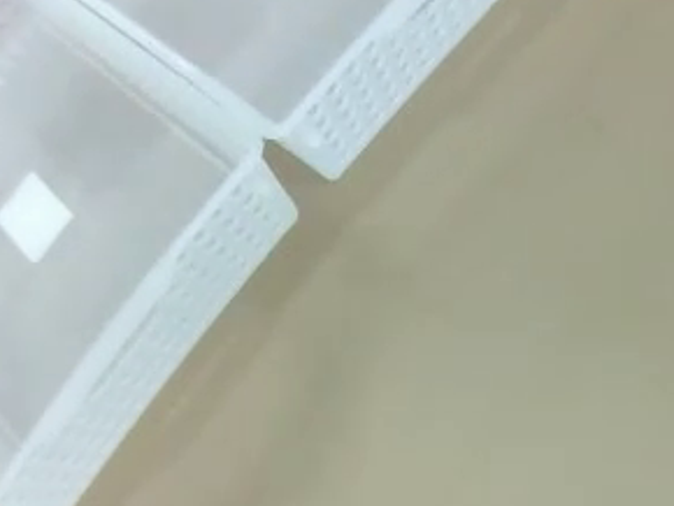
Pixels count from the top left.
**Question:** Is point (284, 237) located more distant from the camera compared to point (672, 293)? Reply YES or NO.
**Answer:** YES

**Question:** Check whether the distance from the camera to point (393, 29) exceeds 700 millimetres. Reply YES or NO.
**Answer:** NO

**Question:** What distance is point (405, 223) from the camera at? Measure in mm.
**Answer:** 390 millimetres

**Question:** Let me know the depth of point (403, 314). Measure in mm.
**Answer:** 376 millimetres

